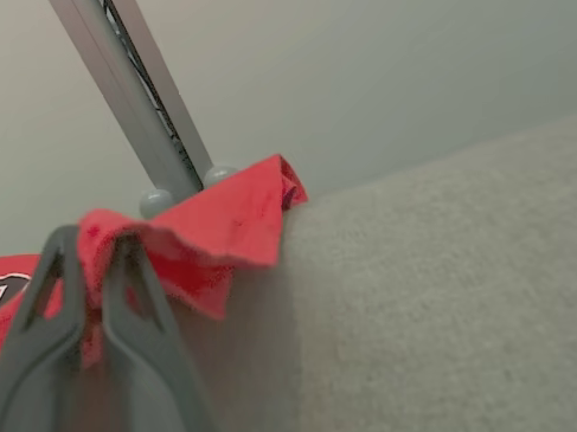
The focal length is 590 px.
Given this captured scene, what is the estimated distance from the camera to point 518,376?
0.619ft

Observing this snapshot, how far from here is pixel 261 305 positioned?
0.242 metres

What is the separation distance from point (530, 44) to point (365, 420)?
1.441ft

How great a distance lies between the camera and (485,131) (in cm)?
58.5

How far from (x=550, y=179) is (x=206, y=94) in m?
0.331

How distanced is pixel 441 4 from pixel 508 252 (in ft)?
1.100

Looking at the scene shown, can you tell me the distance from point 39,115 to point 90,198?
10.3cm

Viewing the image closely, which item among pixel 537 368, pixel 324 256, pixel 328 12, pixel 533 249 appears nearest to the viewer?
pixel 537 368

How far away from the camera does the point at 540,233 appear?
23.6 cm

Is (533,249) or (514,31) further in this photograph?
(514,31)

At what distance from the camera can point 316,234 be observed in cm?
27.5

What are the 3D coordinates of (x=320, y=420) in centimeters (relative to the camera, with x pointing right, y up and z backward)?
(0.9, -6.3, -18.9)

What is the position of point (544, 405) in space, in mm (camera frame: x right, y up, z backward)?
(65, -50, -180)

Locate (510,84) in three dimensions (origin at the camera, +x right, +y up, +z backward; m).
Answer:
(0.178, 0.111, -0.560)

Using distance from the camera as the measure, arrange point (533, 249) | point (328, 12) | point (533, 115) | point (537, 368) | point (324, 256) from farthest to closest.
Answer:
point (533, 115)
point (328, 12)
point (324, 256)
point (533, 249)
point (537, 368)

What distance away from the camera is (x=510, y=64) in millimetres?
550

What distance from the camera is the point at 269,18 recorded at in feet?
1.632

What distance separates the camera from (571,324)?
0.656ft

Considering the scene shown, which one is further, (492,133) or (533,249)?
(492,133)

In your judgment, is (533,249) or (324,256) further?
(324,256)

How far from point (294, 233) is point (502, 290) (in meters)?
0.092

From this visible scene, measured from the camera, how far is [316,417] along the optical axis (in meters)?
0.191

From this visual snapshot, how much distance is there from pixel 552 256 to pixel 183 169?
15.99 inches
